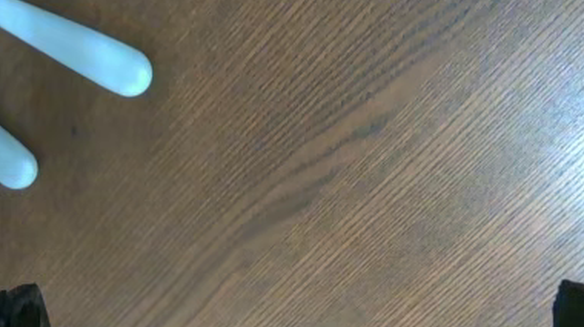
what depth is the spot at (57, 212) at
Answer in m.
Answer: 0.249 m
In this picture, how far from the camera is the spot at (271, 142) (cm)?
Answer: 23.4 cm
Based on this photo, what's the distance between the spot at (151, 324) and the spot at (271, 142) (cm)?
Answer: 11.6 cm
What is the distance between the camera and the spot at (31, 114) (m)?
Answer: 0.238 m
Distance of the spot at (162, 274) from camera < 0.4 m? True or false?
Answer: true
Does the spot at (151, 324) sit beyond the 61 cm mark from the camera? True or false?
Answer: false
